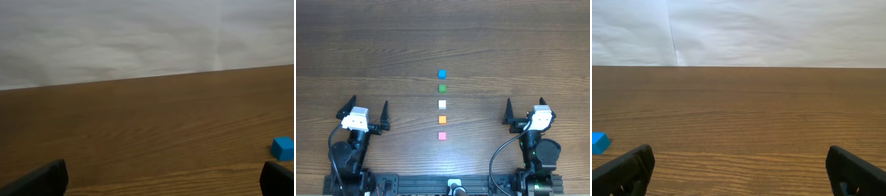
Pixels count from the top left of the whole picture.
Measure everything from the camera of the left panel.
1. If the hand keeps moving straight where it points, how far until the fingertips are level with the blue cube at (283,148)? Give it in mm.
Approximately 188 mm
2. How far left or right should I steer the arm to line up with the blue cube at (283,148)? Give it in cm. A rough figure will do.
Right: 18 cm
